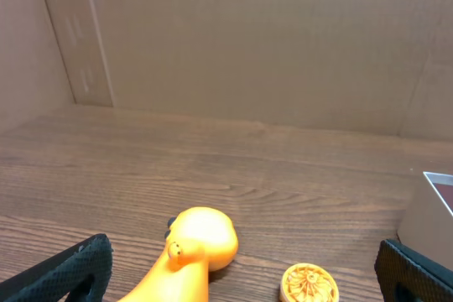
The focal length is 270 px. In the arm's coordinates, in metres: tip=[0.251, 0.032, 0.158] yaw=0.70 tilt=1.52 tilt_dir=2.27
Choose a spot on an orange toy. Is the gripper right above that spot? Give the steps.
Orange toy: at (200, 246)
Spot straight below the gripper: below the image
Error right in the image ≈ -0.032 m
Error up in the image ≈ 0.097 m
Image right, in the arm's axes = (cos(yaw), sin(yaw)) = (cos(0.70), sin(0.70)) = (0.765, 0.644)
Image up, in the arm's axes = (-sin(yaw), cos(yaw)) = (-0.644, 0.765)
Move = error right * image right + error up * image up = -0.032 * (0.765, 0.644) + 0.097 * (-0.644, 0.765) = (-0.087, 0.054) m
New position = tip + move = (0.251, 0.032) + (-0.087, 0.054) = (0.164, 0.086) m
Length of the move = sqrt((-0.087)^2 + 0.054^2) = 0.102 m
Lined up (within 0.02 m)? 0.102 >= 0.02, so no
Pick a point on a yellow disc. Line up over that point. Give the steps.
Yellow disc: at (307, 283)
Spot straight below the gripper: below the image
Error right in the image ≈ 0.065 m
Error up in the image ≈ 0.092 m
Image right, in the arm's axes = (cos(yaw), sin(yaw)) = (cos(0.70), sin(0.70)) = (0.765, 0.644)
Image up, in the arm's axes = (-sin(yaw), cos(yaw)) = (-0.644, 0.765)
Move = error right * image right + error up * image up = 0.065 * (0.765, 0.644) + 0.092 * (-0.644, 0.765) = (-0.010, 0.112) m
New position = tip + move = (0.251, 0.032) + (-0.010, 0.112) = (0.241, 0.144) m
Length of the move = sqrt((-0.010)^2 + 0.112^2) = 0.112 m
Lined up before the move (within 0.02 m)? 0.112 >= 0.02, so no
